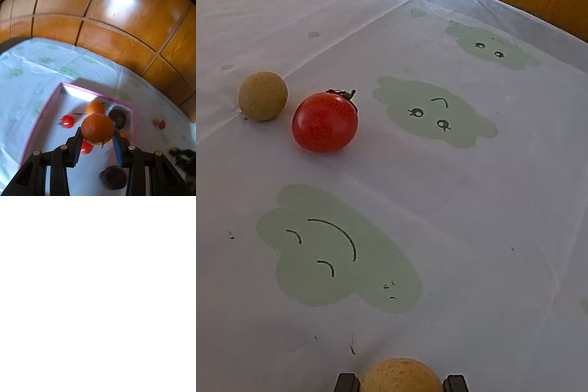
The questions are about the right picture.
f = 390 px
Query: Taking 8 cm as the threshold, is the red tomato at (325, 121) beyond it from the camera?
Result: Yes
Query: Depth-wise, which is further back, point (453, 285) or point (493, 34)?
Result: Point (493, 34)
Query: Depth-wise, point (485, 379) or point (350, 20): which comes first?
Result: Point (485, 379)
